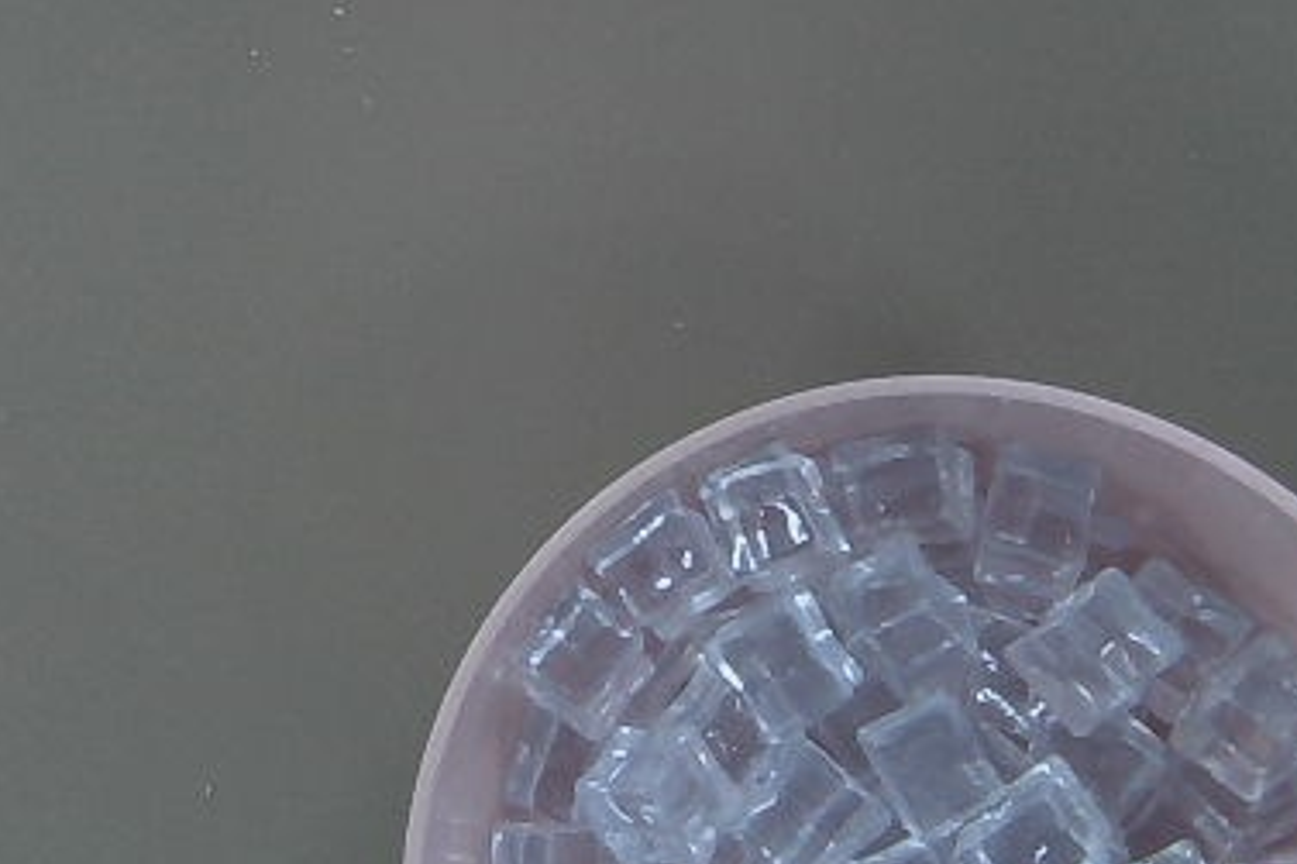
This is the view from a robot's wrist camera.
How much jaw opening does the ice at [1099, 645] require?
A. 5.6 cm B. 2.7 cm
B.
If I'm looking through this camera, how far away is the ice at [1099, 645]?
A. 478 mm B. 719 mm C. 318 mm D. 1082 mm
C.
